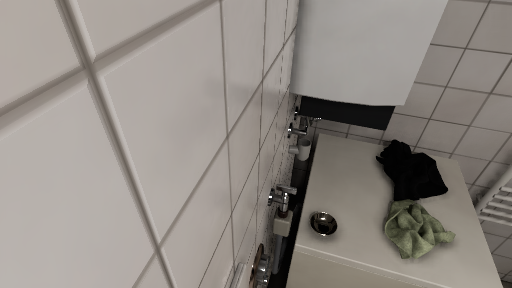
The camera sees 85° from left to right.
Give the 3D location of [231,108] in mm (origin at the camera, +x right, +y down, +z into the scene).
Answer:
(-28, -41, 327)

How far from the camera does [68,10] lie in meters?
0.11

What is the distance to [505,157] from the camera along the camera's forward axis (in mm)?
1195

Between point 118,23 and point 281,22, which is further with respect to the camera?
point 281,22

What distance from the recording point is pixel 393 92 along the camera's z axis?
2.306 feet

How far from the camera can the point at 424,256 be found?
84.8 centimetres

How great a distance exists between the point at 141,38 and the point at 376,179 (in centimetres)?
108.9

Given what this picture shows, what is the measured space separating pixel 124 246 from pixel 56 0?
0.14 m

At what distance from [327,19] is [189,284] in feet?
1.91

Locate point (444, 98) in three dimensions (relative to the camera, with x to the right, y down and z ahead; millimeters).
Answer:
(749, -181, 1121)

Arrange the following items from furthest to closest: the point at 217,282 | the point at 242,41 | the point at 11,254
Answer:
1. the point at 217,282
2. the point at 242,41
3. the point at 11,254

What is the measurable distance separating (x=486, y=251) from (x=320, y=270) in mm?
508

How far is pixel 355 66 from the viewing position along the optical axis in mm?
672

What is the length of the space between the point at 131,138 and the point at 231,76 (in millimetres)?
164

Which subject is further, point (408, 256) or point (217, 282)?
point (408, 256)

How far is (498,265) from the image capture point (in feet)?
5.22

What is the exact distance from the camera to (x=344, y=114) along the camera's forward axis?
2.715 ft

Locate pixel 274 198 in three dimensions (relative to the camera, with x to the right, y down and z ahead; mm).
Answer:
(55, 161, 835)

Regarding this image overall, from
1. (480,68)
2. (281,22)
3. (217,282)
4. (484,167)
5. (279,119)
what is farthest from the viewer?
(484,167)

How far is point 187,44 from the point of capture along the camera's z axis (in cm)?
20.2

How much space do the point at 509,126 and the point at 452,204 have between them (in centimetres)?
43.0

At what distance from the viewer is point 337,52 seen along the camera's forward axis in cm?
66.1

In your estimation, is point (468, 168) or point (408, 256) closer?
point (408, 256)
